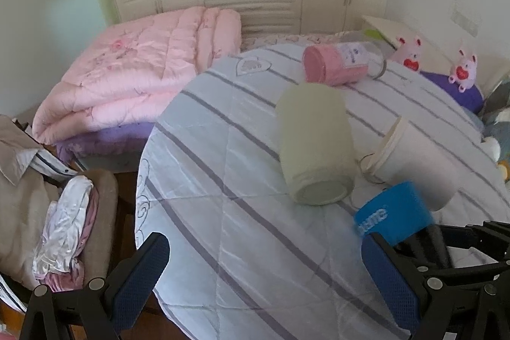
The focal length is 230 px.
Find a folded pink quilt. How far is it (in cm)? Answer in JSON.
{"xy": [137, 70], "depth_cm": 69.4}
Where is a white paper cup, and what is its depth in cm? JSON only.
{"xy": [416, 164], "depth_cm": 18.5}
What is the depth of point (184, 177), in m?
0.24
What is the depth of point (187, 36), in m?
0.89
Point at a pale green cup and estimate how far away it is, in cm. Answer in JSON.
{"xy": [316, 145], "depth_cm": 19.0}
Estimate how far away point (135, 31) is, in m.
0.99
